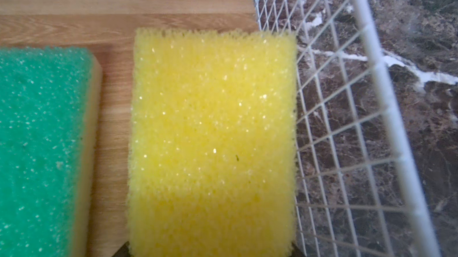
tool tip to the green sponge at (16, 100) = 12.0 centimetres
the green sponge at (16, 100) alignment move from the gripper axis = 9.6 centimetres left; 6.1 centimetres up
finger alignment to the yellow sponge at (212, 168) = 0.3 centimetres right; 4.6 centimetres up
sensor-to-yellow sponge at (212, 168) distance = 7.4 centimetres
